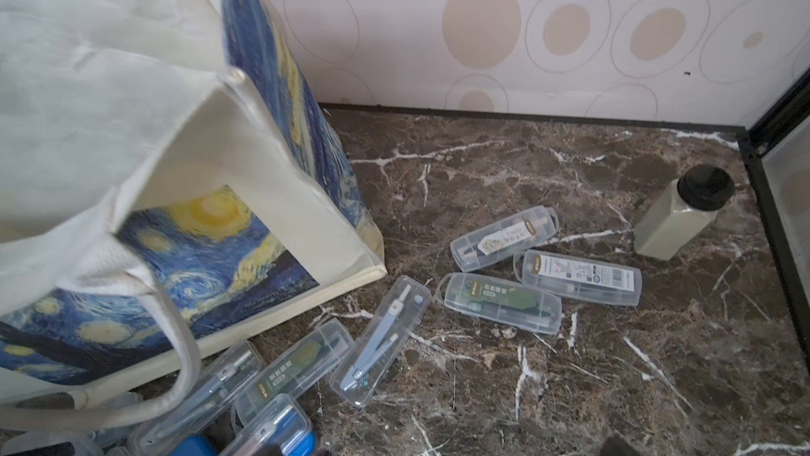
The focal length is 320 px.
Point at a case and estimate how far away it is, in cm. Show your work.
Pixel: (355, 379)
Edges: (365, 330), (398, 352)
Span in pixels = √((398 − 365)² + (352 − 330)²) = 40 px
Physical span ≈ 4.4 cm
Distance from the camera = focal length × physical span ÷ span in pixels = 320 × 4.4 ÷ 40 = 35.2 cm
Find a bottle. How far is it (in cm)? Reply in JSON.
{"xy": [692, 199], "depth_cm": 29.7}
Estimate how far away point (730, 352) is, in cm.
33.6
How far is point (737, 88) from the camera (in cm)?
43.9
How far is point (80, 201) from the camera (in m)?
0.307
